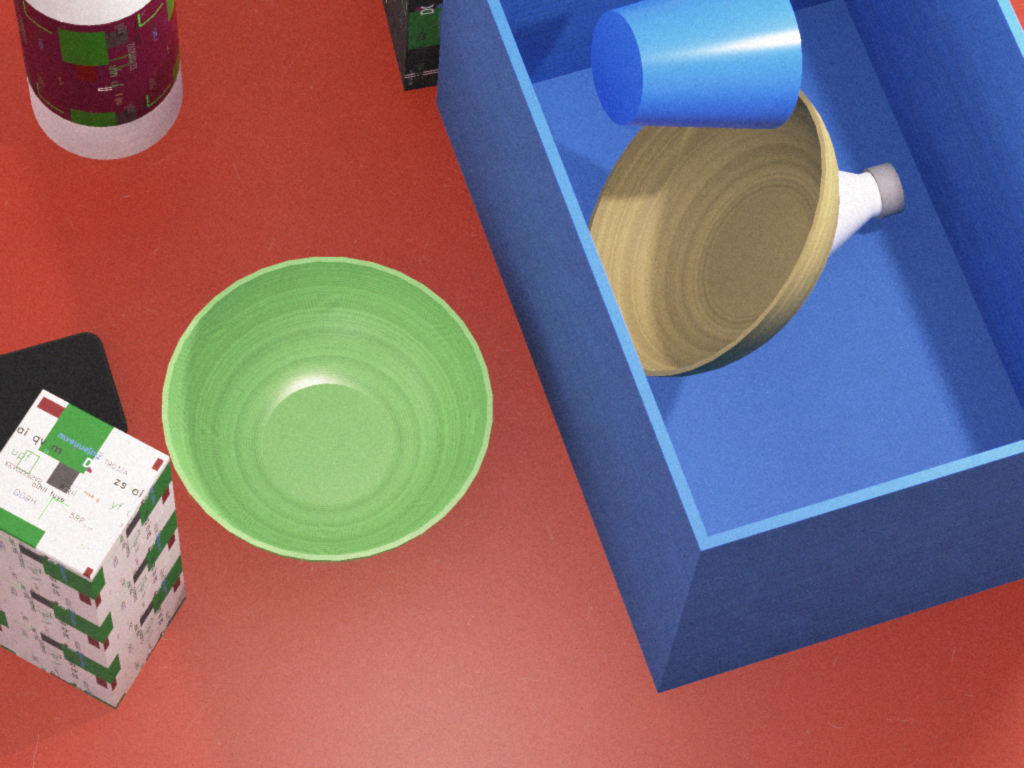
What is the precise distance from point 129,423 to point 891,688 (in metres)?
0.45

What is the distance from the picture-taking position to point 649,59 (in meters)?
1.65

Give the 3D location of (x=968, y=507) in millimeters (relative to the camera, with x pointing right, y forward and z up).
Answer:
(231, 1635, -62)

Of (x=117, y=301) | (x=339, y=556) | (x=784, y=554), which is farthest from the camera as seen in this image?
(x=117, y=301)

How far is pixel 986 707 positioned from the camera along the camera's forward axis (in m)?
1.76

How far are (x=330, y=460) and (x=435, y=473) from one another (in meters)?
0.06

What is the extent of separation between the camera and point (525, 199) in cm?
171.9

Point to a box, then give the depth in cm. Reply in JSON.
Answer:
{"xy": [86, 549], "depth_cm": 155.1}

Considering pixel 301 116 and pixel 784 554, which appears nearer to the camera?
pixel 784 554

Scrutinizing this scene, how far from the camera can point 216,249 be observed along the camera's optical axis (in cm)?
184.6

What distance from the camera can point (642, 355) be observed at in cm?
173.9

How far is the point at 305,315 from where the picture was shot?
1.81 m

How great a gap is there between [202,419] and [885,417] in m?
0.38

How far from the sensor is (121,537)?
1.56m

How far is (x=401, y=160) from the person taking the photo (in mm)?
1875

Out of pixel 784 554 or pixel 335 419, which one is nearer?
pixel 784 554

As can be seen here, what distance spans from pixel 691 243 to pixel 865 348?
0.13m

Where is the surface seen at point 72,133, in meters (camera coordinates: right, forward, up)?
(-0.251, 1.842, 0.143)
